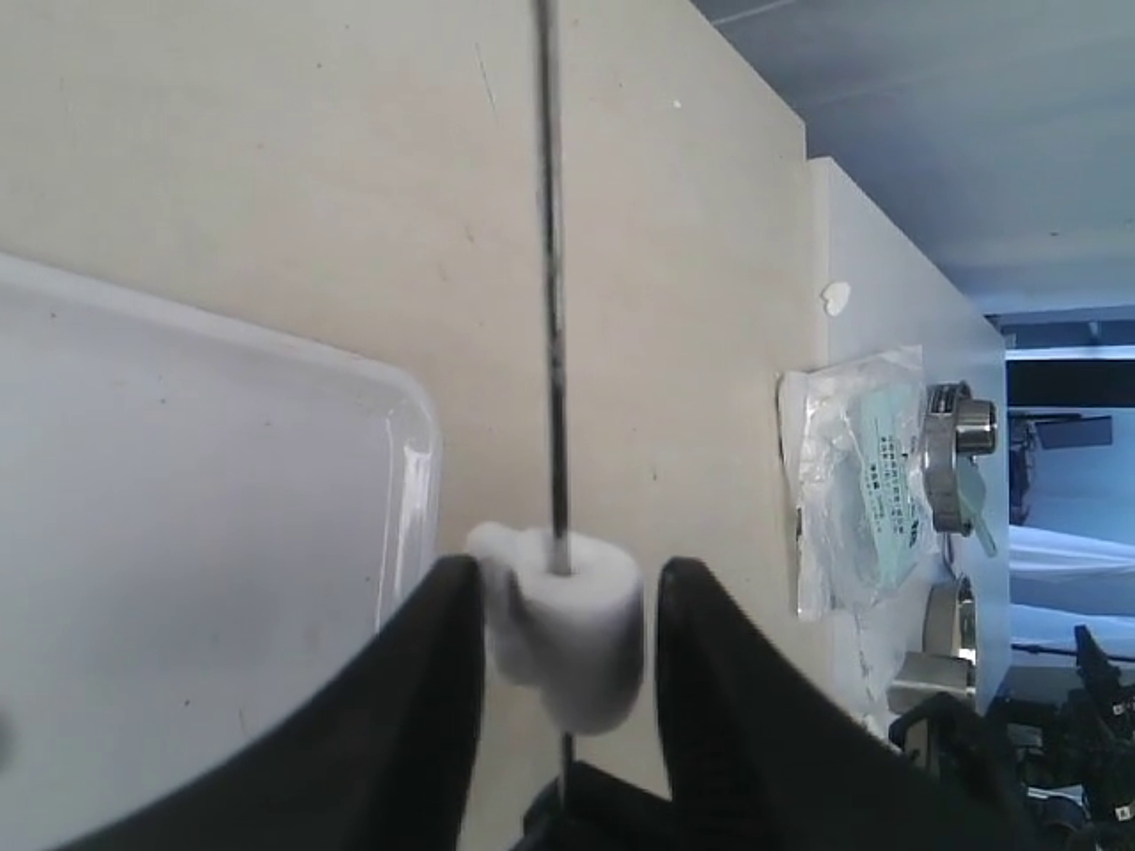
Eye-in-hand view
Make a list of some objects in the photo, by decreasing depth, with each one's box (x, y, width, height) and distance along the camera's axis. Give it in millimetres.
- silver metal cylinder: [922, 578, 55, 85], 1158 mm
- silver metal cylinder: [956, 397, 42, 59], 1138 mm
- silver metal cylinder: [888, 652, 87, 62], 961 mm
- clear plastic bag: [789, 347, 147, 274], 771 mm
- white plastic tray: [0, 255, 440, 596], 255 mm

